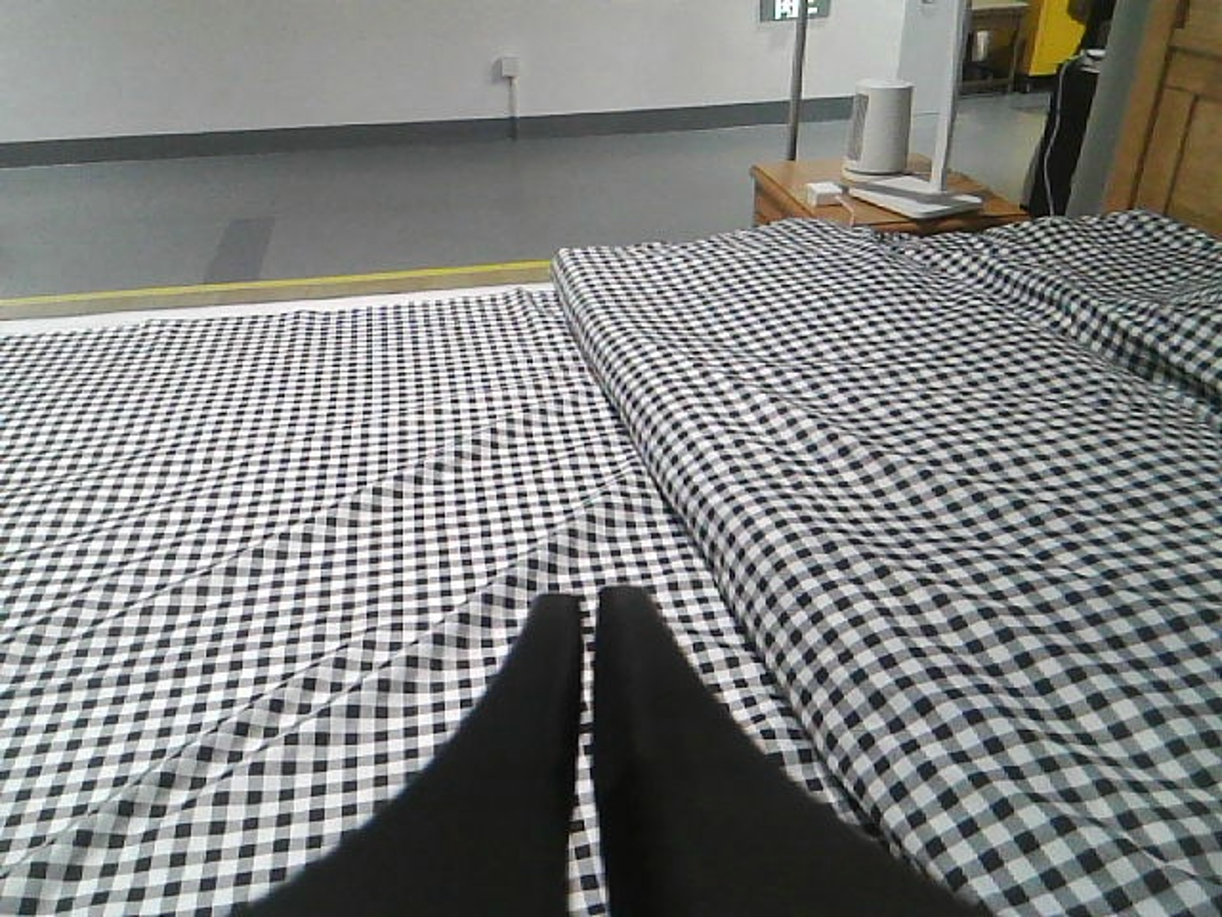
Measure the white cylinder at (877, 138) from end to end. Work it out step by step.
Real span ≈ 18.1 cm
Edges: (874, 175), (882, 82)
Apparent span = √((882 - 874)² + (175 - 82)²) = 93 px
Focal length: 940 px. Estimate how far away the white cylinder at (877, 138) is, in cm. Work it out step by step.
Distance from the camera = focal length · real span / apparent span = 940 · 18.1 / 93 = 182.9 cm
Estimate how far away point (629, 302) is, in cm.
123.3
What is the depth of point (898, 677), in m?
0.61
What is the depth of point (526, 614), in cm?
79.5
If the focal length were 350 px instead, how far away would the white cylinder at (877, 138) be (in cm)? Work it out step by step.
Distance from the camera = focal length · real span / apparent span = 350 · 18.1 / 93 = 68.1 cm
